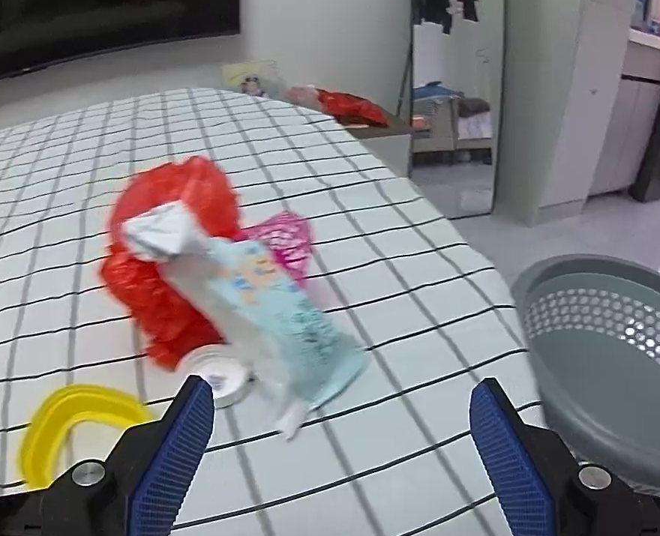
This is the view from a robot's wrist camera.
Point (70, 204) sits 0.42 m from the camera.
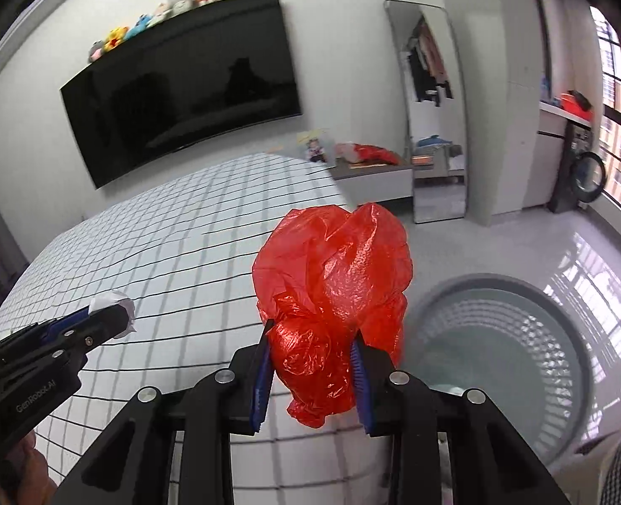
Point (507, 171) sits 1.19 m from the camera.
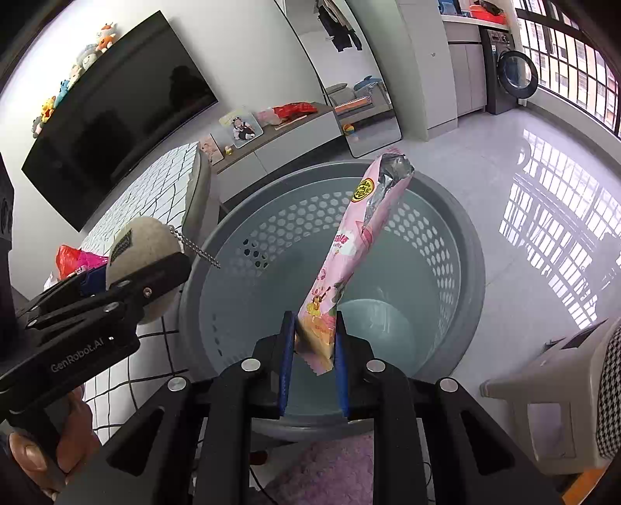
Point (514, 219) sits 0.81 m from the camera.
